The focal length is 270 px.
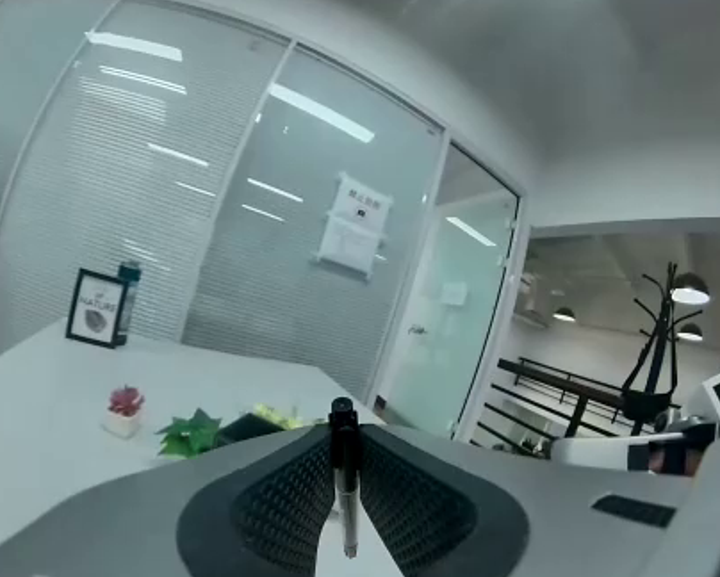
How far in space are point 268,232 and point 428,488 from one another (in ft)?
4.265

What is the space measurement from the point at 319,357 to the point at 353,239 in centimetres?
65.4

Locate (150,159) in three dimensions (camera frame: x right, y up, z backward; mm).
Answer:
(-949, 599, -964)

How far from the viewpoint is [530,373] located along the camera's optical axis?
1855 mm

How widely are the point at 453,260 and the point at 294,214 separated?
1621mm

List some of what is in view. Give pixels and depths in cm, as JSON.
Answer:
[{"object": "black marker", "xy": [346, 471], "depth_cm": 10.1}]

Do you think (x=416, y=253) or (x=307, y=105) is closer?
(x=307, y=105)

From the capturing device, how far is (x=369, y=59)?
1.407 m

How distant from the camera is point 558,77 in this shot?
70.06 inches

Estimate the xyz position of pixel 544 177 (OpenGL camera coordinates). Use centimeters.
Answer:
(166.5, 100.2, -208.0)

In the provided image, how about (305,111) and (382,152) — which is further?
(382,152)

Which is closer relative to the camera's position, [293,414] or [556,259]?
[293,414]

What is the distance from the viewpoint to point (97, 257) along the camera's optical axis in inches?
35.00

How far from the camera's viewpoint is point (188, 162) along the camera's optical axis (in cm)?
104.0

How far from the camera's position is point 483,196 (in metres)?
2.076

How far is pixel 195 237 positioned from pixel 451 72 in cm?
211.2

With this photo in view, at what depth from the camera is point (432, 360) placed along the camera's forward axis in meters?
2.317

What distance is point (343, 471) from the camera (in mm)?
101
